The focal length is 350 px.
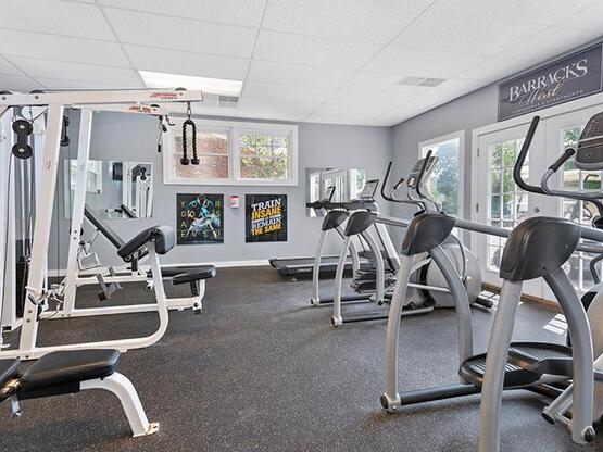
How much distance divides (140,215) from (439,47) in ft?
15.5

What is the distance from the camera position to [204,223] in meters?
5.86

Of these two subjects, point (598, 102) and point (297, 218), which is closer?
point (598, 102)

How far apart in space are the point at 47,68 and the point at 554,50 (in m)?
5.23

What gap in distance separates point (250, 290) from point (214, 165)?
8.20ft

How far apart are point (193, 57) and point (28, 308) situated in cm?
261

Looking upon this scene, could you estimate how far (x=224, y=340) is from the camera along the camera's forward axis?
279 cm

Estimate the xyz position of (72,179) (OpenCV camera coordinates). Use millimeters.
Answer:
(-3394, -682, 5162)

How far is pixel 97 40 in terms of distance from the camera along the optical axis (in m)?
3.12

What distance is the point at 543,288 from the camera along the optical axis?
12.4ft

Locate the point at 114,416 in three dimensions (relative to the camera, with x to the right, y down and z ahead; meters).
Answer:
(-0.94, 0.96, 1.75)

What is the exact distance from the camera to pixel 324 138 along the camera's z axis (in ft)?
21.0

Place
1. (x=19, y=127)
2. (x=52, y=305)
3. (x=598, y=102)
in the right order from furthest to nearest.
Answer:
(x=52, y=305) > (x=598, y=102) > (x=19, y=127)

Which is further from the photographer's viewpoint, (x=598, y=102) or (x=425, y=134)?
(x=425, y=134)

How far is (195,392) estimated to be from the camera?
6.54 feet

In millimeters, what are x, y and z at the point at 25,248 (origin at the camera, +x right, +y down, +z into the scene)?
(-2603, 211, 3288)

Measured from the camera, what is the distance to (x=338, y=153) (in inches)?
256

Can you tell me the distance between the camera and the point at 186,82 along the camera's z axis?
4224 mm

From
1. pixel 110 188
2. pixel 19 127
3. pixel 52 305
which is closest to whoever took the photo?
pixel 19 127

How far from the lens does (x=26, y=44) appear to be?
3199mm

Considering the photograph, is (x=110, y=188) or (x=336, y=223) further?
(x=110, y=188)

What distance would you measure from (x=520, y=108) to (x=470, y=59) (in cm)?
93

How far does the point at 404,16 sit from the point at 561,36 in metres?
1.54
